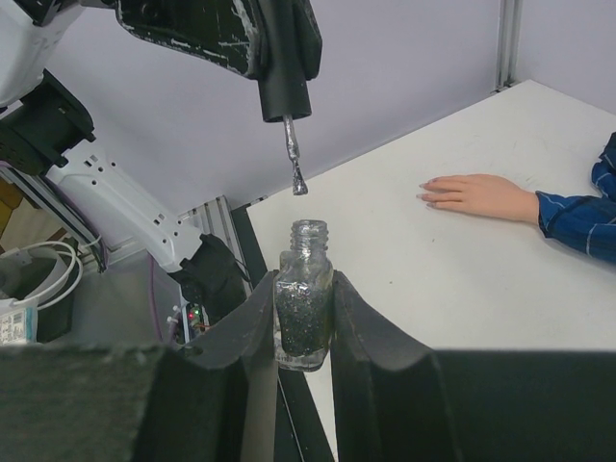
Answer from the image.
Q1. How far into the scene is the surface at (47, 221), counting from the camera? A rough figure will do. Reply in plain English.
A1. The distance from the camera to the surface at (47, 221) comes out to 255 cm.

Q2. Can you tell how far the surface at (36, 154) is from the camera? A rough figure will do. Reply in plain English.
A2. Along the camera's viewing axis, the surface at (36, 154) is 40 cm out.

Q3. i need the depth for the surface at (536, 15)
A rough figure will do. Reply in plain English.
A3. The camera sees the surface at (536, 15) at a depth of 74 cm.

